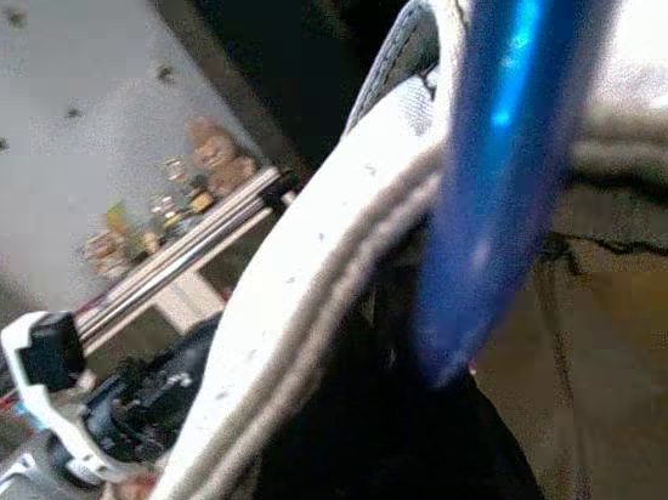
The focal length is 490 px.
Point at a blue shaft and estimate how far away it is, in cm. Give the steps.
Pixel: (499, 159)
Opposite edges: (445, 170), (553, 201)
Size in the image = √((553 − 445)² + (201 − 170)²) = 112 px
True size ≈ 1.3 cm
Distance = focal length × true size / size in the image = 490 × 1.3 / 112 = 5.7 cm
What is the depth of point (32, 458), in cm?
29.6
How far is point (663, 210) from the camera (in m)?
0.062
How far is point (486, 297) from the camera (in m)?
0.062
